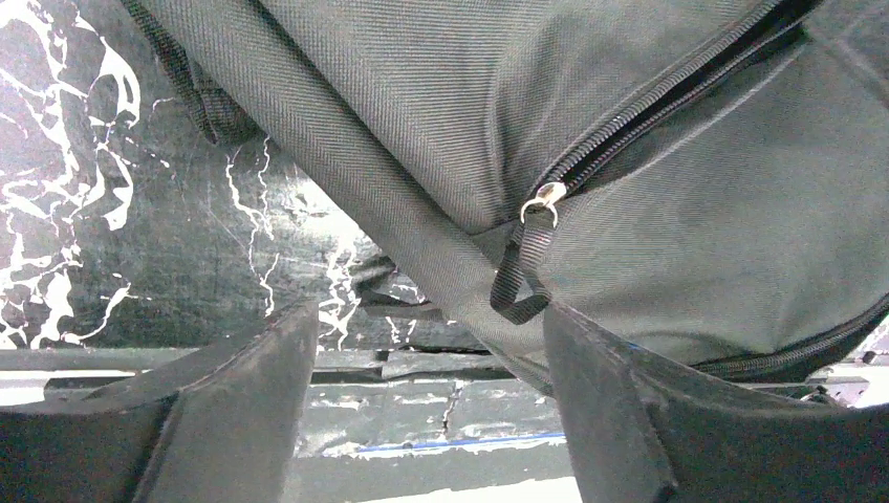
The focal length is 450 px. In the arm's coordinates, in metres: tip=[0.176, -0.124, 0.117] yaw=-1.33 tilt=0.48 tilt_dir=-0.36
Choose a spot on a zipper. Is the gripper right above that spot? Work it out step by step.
Zipper: pixel (745, 367)
Where the gripper would land: (404, 259)
Error right in the picture ≈ 0.213 m
Error up in the picture ≈ -0.105 m
Picture right, in the arm's axes = (cos(yaw), sin(yaw)) = (cos(-1.33), sin(-1.33)) = (0.238, -0.971)
Picture up, in the arm's axes = (-sin(yaw), cos(yaw)) = (0.971, 0.238)
Move = error right × picture right + error up × picture up = 0.213 × (0.238, -0.971) + (-0.105) × (0.971, 0.238) = (-0.051, -0.232) m
New position = tip + move = (0.176, -0.124) + (-0.051, -0.232) = (0.125, -0.356) m
Length of the move = √((-0.051)² + (-0.232)²) = 0.238 m
Lined up (within 0.02 m)? 0.238 ≥ 0.02, so no
